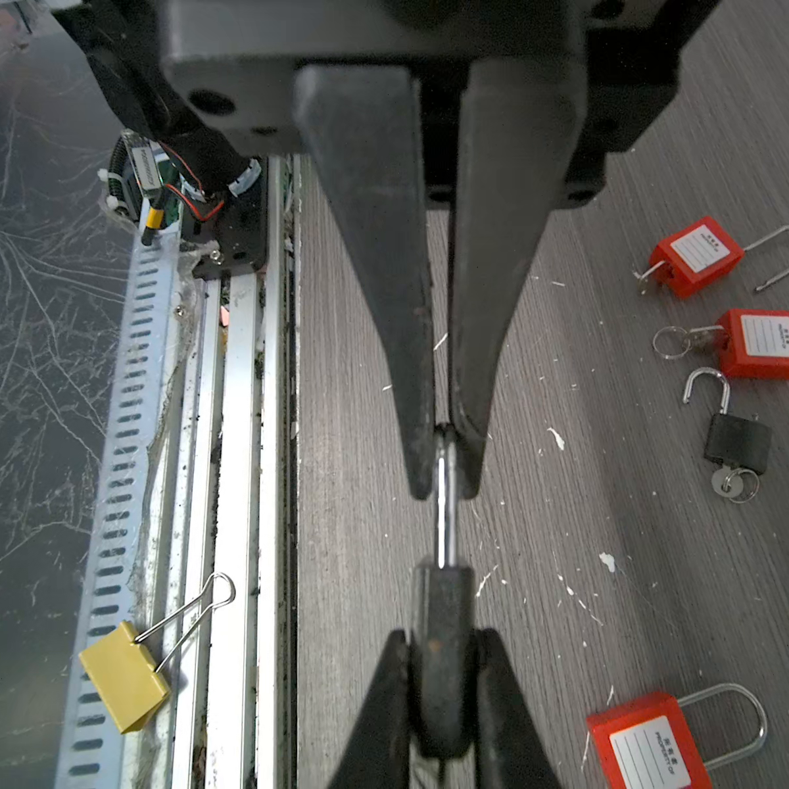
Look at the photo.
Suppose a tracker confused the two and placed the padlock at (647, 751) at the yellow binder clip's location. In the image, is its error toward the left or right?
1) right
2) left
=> 2
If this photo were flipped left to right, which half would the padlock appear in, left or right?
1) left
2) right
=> 1
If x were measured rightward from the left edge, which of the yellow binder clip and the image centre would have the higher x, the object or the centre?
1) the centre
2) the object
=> 1
